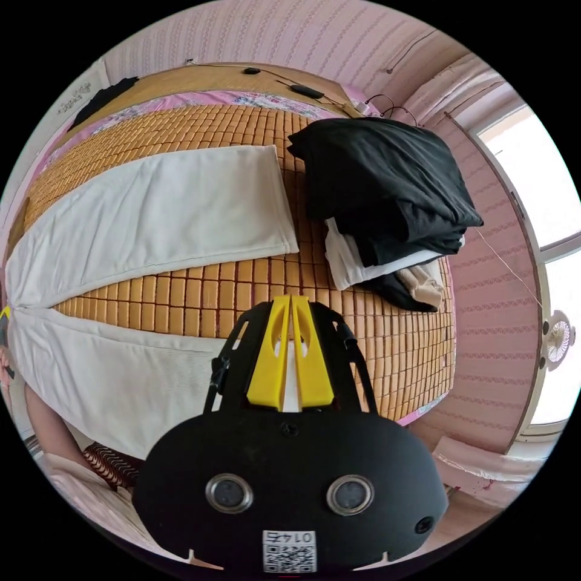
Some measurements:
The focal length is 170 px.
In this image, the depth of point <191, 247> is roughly 0.19 meters.
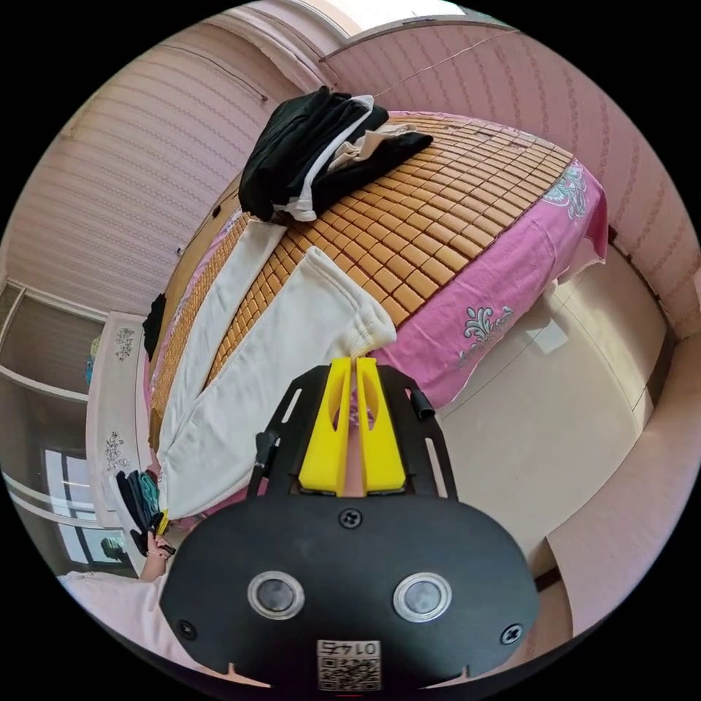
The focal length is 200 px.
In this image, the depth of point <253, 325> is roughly 0.35 meters.
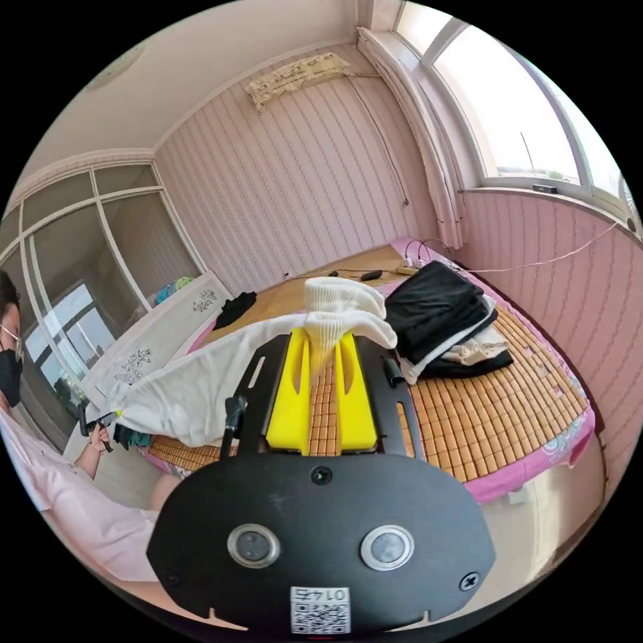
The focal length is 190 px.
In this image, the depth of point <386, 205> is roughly 1.41 meters.
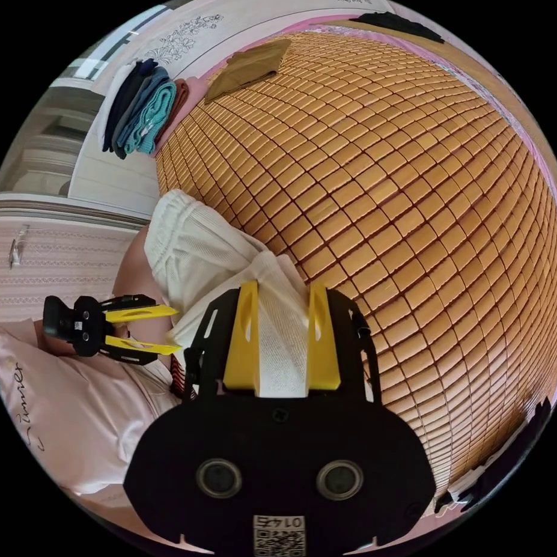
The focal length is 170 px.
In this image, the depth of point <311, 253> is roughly 0.18 meters.
